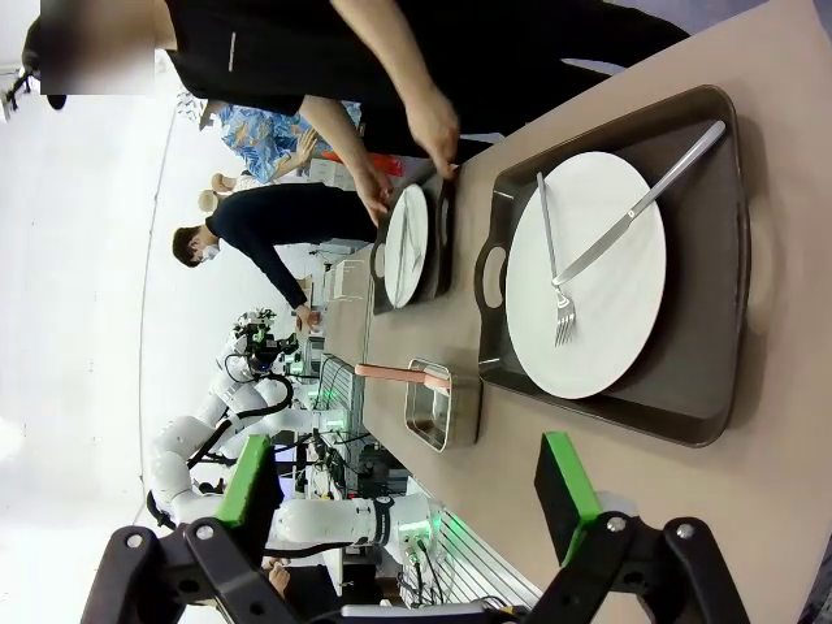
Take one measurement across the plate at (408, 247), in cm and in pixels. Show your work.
Physical size ≈ 26.6 cm
Edge pixels: (398, 307), (413, 185)
Size in pixels = √((413 − 398)² + (307 − 185)²) = 123 px
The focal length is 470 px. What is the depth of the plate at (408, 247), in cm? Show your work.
Distance = focal length × physical size ÷ size in pixels = 470 × 26.6 ÷ 123 = 101.6 cm
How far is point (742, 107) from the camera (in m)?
0.297
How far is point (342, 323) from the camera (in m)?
2.597
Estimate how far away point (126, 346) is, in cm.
410.7
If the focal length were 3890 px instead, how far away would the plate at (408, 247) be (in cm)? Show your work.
Distance = focal length × physical size ÷ size in pixels = 3890 × 26.6 ÷ 123 = 841.3 cm
